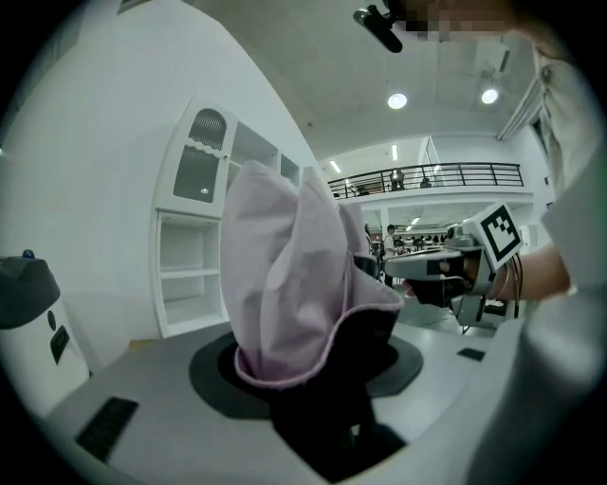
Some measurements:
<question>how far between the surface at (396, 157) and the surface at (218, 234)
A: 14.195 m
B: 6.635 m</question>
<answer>B</answer>
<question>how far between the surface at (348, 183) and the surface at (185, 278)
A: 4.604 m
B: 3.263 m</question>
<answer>A</answer>
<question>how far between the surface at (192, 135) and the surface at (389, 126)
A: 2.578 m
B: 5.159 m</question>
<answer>B</answer>
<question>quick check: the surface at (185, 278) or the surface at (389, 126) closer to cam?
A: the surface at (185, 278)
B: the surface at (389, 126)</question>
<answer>A</answer>
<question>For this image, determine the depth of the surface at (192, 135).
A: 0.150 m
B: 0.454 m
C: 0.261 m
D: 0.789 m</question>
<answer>B</answer>
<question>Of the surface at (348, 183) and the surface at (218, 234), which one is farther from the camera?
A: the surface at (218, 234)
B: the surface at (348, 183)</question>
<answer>B</answer>
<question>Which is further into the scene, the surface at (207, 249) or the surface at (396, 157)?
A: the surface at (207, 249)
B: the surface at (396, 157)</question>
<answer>B</answer>
